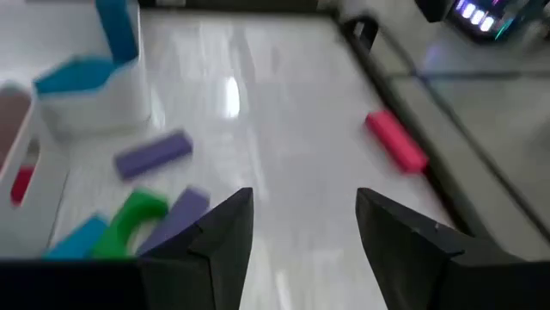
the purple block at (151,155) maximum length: 7 cm
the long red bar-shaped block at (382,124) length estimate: 9 cm
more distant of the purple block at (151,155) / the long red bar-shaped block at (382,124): the long red bar-shaped block
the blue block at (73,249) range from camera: 22 cm
